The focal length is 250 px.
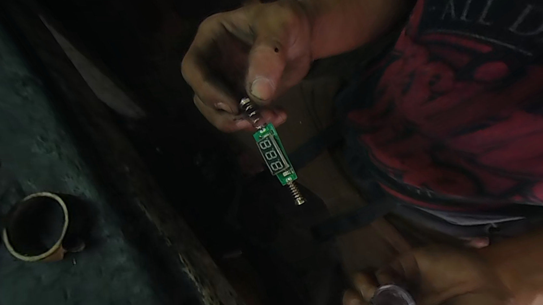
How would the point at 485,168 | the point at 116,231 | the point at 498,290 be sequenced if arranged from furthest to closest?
the point at 485,168 → the point at 498,290 → the point at 116,231

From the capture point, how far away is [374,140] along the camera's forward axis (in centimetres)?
34.8

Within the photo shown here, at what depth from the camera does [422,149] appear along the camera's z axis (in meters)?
0.271

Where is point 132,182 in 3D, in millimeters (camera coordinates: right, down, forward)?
(-126, 27, 223)

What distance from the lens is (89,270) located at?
0.556 feet

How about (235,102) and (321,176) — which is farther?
(321,176)

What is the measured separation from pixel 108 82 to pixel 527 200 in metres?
0.652

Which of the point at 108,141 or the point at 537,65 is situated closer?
the point at 537,65

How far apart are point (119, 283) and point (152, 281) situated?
2.1 cm

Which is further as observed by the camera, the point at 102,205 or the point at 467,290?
the point at 467,290

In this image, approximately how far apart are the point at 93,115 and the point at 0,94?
64 mm

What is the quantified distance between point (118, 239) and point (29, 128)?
11.8 cm

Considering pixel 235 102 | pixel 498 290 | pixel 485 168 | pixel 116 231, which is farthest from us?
pixel 485 168

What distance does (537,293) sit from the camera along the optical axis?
200 millimetres

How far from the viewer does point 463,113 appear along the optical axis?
0.709 ft

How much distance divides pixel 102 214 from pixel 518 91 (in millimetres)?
313

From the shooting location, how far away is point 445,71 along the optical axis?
222mm

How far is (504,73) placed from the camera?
0.177 m

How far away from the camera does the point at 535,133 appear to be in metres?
0.175

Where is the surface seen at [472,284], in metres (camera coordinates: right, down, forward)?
(0.168, 0.110, 0.205)

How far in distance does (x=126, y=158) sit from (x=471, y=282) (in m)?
0.328

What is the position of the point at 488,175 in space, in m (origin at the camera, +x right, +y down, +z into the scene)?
(0.198, 0.021, 0.223)

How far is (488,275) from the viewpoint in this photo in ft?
0.671
